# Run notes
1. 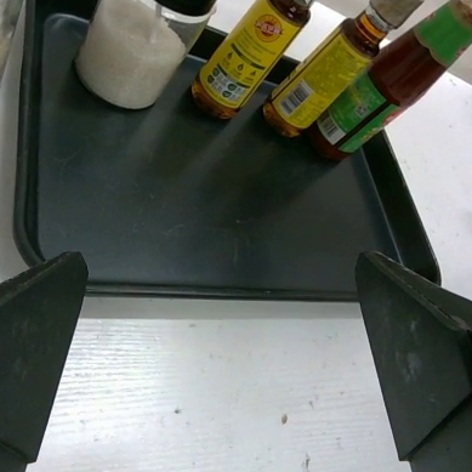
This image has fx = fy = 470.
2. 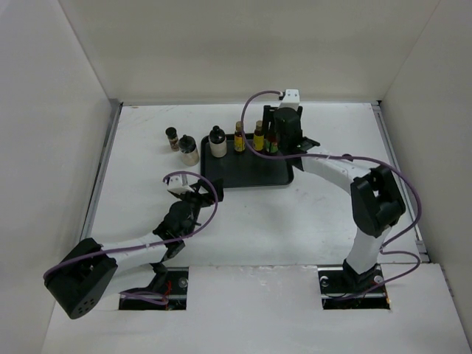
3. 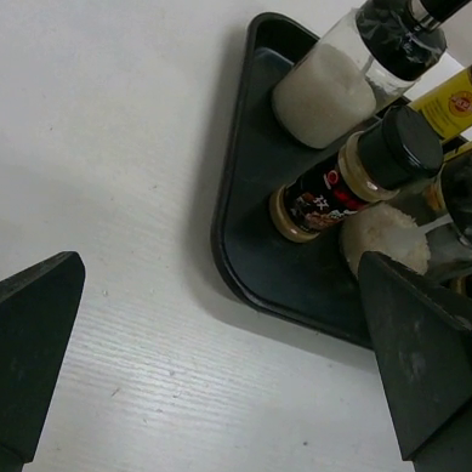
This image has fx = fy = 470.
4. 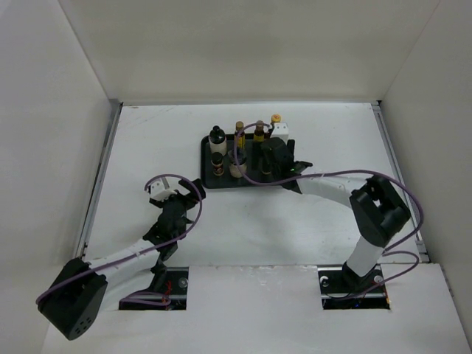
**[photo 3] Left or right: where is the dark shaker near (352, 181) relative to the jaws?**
right

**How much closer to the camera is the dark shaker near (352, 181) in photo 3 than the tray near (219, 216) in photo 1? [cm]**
8

